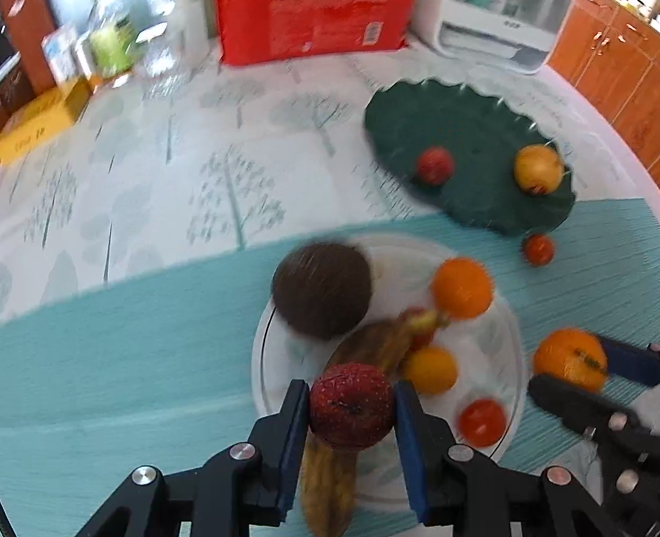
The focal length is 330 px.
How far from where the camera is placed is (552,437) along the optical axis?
7.39 inches

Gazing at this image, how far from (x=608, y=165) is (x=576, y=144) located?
0.07 meters

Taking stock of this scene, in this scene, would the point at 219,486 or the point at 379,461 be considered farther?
the point at 379,461

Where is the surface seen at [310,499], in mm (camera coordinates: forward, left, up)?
(148, 12, -124)

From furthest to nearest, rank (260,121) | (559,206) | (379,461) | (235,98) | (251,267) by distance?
1. (235,98)
2. (260,121)
3. (559,206)
4. (251,267)
5. (379,461)

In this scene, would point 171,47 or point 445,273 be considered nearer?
point 445,273

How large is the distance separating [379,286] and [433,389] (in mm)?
87

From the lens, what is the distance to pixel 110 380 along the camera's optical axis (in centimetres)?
19.9

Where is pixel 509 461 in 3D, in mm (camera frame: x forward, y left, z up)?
(181, -128, -135)

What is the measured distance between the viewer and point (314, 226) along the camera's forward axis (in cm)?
26.7

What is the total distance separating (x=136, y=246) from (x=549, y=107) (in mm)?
614

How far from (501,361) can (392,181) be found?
0.603 feet

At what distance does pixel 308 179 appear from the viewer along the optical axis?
293mm

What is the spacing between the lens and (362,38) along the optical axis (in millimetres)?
412

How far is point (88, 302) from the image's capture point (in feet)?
0.75

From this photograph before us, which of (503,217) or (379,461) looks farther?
(503,217)

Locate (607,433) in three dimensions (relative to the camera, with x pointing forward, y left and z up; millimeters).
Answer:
(73, -97, -54)

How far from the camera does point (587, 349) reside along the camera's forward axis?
109mm

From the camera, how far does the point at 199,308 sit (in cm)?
23.0

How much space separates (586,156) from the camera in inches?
14.29

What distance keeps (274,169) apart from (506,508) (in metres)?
0.30

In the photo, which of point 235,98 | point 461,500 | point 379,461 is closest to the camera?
point 461,500

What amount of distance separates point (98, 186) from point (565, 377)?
1.387ft
